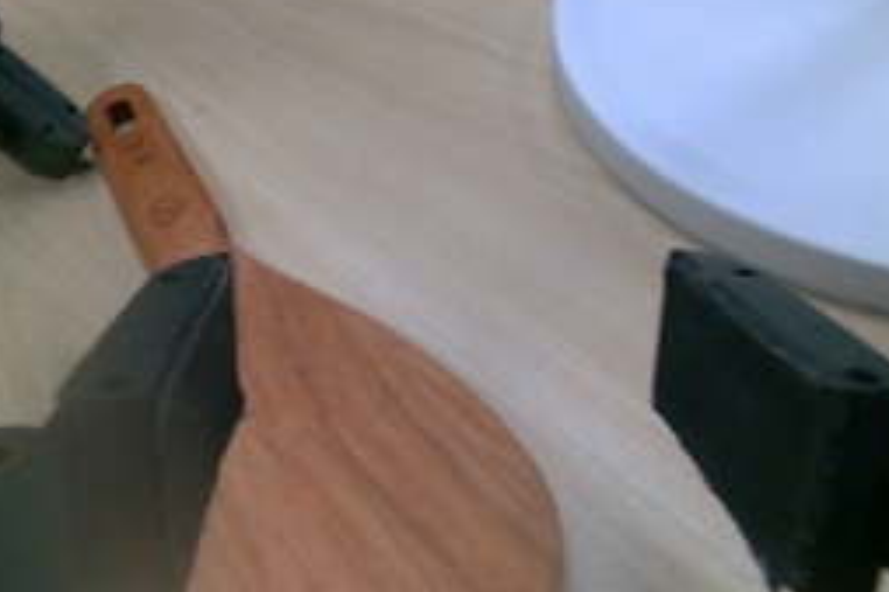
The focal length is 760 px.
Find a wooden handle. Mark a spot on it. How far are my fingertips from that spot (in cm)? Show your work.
Where the fingertips would meet: pixel (440, 303), depth: about 11.2 cm
Wooden handle: pixel (166, 208), depth: about 21.2 cm
Ahead = object depth - fingertip depth = 21.2 - 11.2 = 10.0 cm
Right of the fingertips: about -6.8 cm
Down from the fingertips: about -2.0 cm
Total distance = sqrt(ahead^2 + right^2 + down^2) = sqrt(10.0^2 + (-6.8)^2 + (-2.0)^2) = 12.3 cm
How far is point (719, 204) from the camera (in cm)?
16.3
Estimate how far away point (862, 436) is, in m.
0.067
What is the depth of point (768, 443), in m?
0.076
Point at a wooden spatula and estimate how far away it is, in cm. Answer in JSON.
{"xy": [379, 572], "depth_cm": 13.5}
